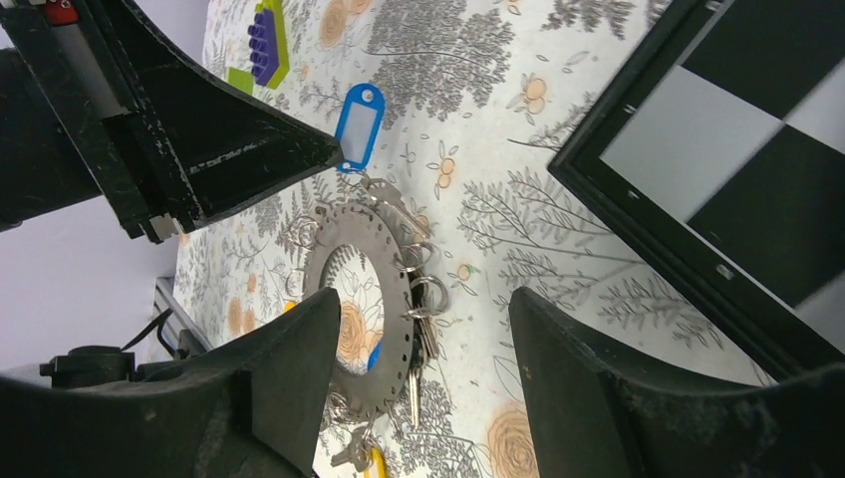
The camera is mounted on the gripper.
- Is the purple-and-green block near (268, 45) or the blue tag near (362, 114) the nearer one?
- The blue tag is in front.
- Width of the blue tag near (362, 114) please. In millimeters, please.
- Somewhere near 20 millimeters.
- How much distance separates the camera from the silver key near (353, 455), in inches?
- Roughly 10.9 inches.
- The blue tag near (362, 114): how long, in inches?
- Estimated 1.9 inches.
